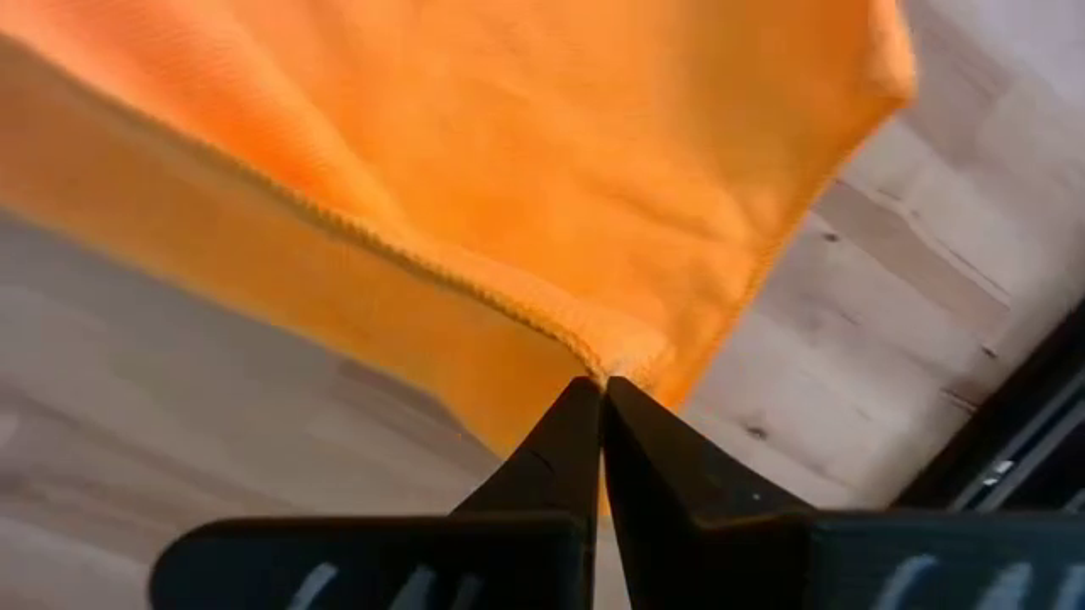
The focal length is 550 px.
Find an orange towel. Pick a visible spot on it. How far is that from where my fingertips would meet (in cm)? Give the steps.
Where the fingertips would meet: pixel (605, 400), depth ≈ 10.9 cm
Orange towel: pixel (484, 185), depth ≈ 19.4 cm
Forward = object depth − fingertip depth = 19.4 − 10.9 = 8.5 cm
Right of the fingertips ≈ -3.5 cm
Down from the fingertips ≈ -6.1 cm
Distance = √(forward² + right² + down²) = √(8.5² + (-3.5)² + (-6.1)²) = 11.0 cm
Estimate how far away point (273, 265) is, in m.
0.185
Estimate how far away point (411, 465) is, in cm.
22.8
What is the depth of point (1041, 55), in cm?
20.7
